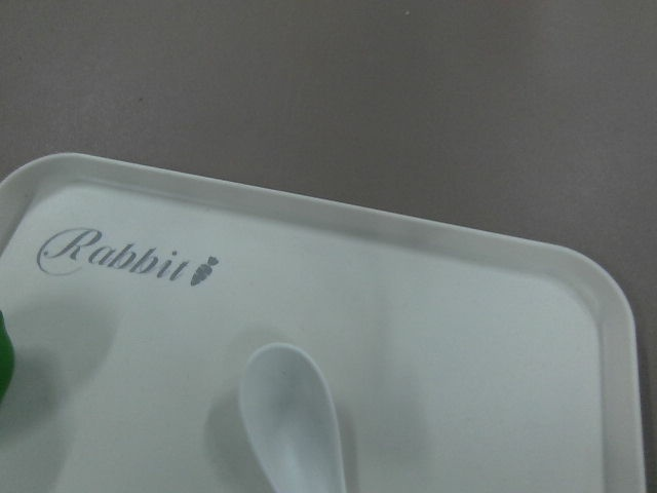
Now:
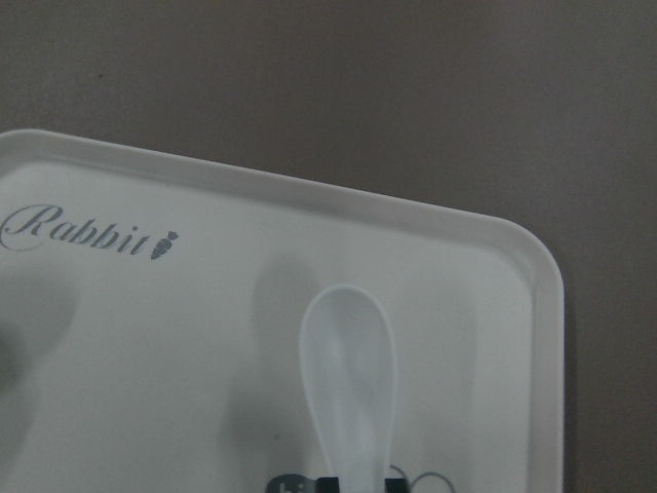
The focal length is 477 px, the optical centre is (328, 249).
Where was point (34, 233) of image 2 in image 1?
[73, 257]
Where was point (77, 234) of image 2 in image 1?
[116, 259]
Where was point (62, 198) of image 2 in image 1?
[99, 222]
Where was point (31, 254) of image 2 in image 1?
[68, 279]
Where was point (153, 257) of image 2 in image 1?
[193, 283]
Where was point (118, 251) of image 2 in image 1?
[157, 276]
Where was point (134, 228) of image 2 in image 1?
[174, 253]
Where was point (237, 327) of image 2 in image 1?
[280, 359]
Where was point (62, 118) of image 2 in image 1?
[102, 141]
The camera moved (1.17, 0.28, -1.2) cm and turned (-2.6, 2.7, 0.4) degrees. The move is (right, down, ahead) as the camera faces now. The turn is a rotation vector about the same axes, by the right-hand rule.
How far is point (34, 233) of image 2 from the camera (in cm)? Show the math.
In image 1: (73, 257)
Lens distortion: small
With the camera's turn undone = (73, 257) rotated by (2.6, -2.7, -0.4) degrees = (43, 237)
Shift in x = 43 - 34 = 9 px, too small to triangulate
Depth ≈ 23.5 cm
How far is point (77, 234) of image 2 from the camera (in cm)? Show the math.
In image 1: (116, 259)
Lens distortion: small
With the camera's turn undone = (116, 259) rotated by (2.6, -2.7, -0.4) degrees = (88, 239)
Shift in x = 88 - 77 = 11 px
Pixels from centre = 88 - 328 = -240 px
Depth = (focal length * move right - pixels from centre * move ahead) / shift = (477 * 1.17 - (-240) * (-1.2)) / 11 = (558.09 - 288) / 11 = 270.09 / 11 = 24.6 cm
